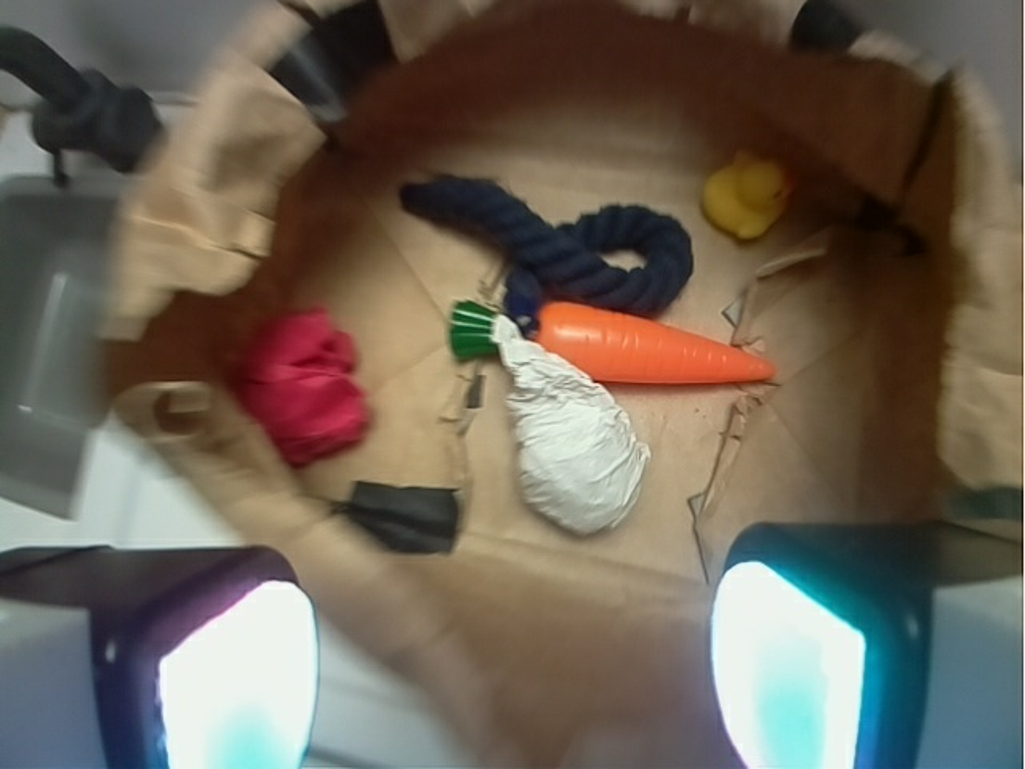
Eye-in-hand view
Operator: To crop the yellow duck out of the photo while keeping the orange carrot toy, which edge should you trim from: top or bottom?
Robot: top
Operator: Stitching this image onto the right end of a panorama, would the yellow duck sit nearer the stitch line than the far edge?
Robot: no
Operator: Suppose the yellow duck gets nudged to the left in the picture; would it end up more centred?
Robot: yes
Operator: If you had to point to where the brown paper basin located at (192, 209) is, would you point right or left of centre?
Robot: left
